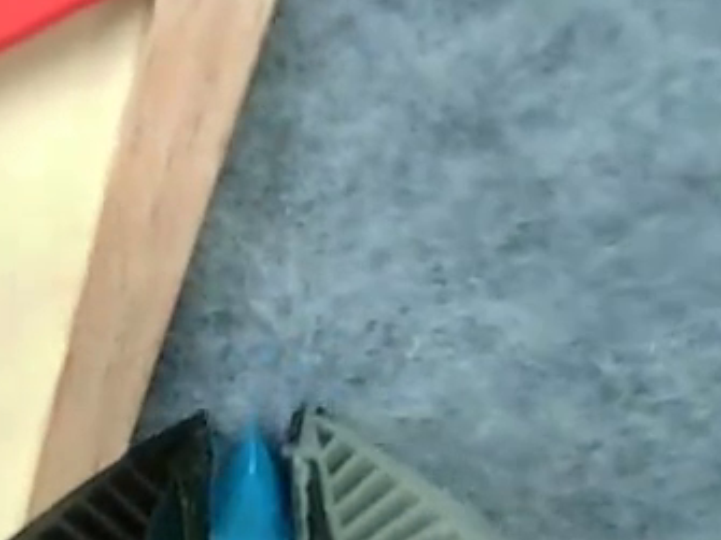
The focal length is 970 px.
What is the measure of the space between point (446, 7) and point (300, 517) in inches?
2.38

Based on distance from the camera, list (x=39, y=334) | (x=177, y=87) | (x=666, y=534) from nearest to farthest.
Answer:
1. (x=177, y=87)
2. (x=39, y=334)
3. (x=666, y=534)

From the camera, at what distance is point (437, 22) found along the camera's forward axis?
96mm

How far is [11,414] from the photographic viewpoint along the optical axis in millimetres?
117

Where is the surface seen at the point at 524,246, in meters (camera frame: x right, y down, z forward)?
(0.018, -0.003, 0.110)

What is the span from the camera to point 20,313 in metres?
0.109

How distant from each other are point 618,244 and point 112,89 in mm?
57

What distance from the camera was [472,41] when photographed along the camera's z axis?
0.318ft

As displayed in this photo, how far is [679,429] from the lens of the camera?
0.125 m

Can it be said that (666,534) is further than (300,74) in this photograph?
Yes

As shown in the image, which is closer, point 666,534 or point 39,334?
point 39,334

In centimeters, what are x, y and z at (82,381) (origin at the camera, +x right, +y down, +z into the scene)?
(-3.2, 1.3, 11.0)

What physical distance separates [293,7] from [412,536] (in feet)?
0.177

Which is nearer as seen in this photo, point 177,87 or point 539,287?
point 177,87

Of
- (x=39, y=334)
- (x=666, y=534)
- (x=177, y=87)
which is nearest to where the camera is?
(x=177, y=87)

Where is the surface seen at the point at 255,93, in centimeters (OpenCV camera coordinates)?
(-1.1, -1.8, 9.9)

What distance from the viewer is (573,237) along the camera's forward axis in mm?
109

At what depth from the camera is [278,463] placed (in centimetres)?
12.6

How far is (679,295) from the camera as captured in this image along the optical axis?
0.114m

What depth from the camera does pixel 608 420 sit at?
0.406ft

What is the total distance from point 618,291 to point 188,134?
0.052m

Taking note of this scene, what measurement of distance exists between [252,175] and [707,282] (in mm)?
52

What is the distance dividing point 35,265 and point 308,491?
0.133 feet
